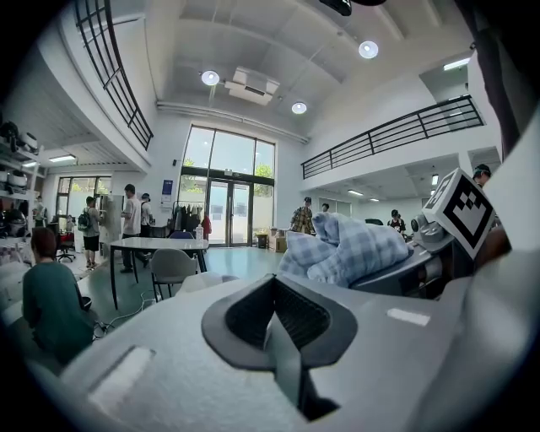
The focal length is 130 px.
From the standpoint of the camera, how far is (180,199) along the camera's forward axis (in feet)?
11.542

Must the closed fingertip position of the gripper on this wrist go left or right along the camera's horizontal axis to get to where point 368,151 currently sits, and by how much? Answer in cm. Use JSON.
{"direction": "right", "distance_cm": 268.2}

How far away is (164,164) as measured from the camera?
306.2 cm

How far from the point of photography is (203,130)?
12.568 ft

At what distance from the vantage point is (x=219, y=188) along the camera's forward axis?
4.129 meters

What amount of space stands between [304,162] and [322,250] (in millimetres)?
5657

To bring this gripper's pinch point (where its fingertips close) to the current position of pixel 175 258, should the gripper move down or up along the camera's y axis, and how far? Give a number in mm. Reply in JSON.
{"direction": "down", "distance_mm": 312}

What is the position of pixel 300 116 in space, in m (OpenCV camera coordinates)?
(1.271, -4.281, 4.729)

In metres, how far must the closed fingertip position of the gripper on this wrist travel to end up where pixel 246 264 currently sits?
2.943

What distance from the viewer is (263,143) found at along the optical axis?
4.943 meters

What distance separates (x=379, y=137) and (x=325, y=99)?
2.832 m

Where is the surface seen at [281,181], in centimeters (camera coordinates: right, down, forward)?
(38.0, -125.5, 493.4)

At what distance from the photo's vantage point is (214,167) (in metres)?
4.044

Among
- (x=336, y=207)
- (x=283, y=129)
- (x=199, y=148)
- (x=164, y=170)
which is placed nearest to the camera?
(x=164, y=170)

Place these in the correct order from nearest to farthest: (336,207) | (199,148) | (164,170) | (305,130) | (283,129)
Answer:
(164,170) < (199,148) < (283,129) < (305,130) < (336,207)

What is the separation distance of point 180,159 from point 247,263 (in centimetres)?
368.2

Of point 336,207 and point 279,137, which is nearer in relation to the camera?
point 279,137

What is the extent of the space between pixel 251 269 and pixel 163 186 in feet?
11.314

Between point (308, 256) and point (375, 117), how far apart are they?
15.130 ft

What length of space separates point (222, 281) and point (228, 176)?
3779mm

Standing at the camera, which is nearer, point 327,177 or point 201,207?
point 201,207

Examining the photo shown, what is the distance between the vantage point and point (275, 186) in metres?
4.920

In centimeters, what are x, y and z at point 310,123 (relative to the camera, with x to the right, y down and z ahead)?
(167.7, -394.8, 479.8)

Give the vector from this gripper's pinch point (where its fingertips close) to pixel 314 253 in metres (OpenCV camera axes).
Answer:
(0.056, 0.007, 0.073)

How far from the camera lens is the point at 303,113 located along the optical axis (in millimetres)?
4564

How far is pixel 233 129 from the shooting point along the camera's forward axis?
413.1 cm

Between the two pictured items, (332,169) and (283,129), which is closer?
(332,169)
